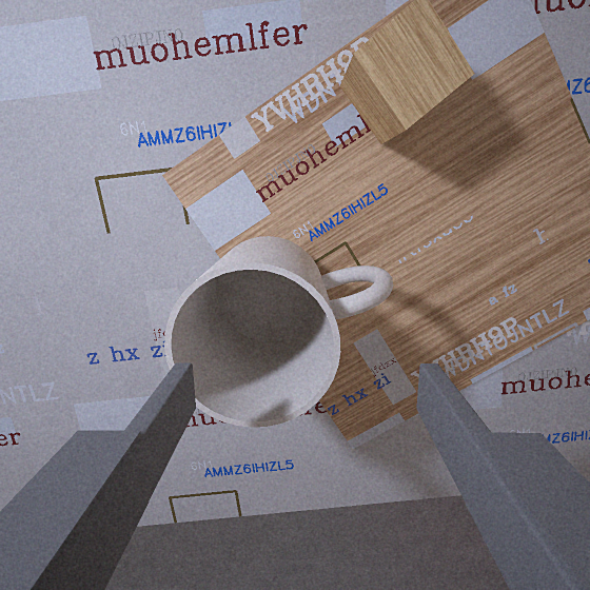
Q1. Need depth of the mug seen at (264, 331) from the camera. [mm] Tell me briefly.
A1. Somewhere near 287 mm.

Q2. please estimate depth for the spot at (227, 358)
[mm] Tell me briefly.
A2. I'd estimate 239 mm.

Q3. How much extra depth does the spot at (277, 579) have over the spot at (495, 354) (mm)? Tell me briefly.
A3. The spot at (277, 579) sits 1086 mm further back.

